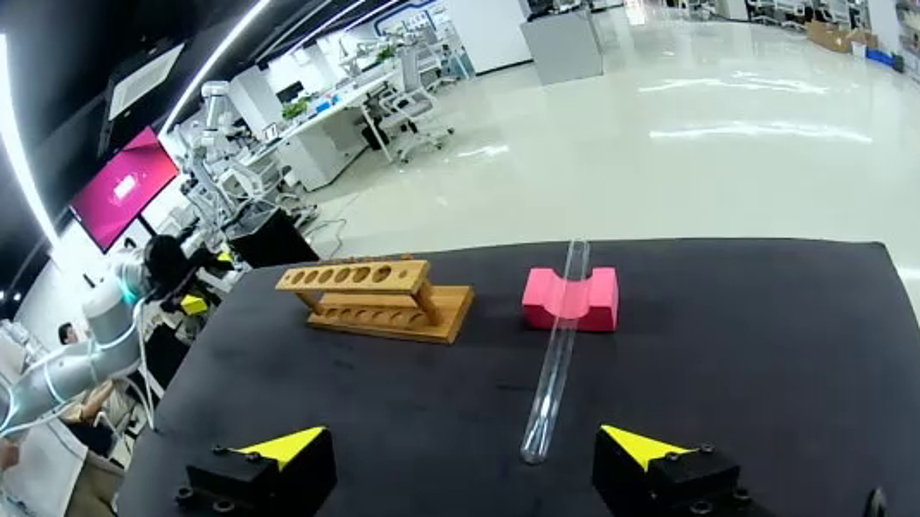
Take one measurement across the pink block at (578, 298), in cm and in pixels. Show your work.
Real size: about 8.2 cm
Opposite edges: (522, 298), (617, 298)
Size in the image = 617 - 522 = 95 px
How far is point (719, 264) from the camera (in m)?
0.300
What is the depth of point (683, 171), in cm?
171.0
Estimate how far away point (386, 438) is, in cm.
31.6
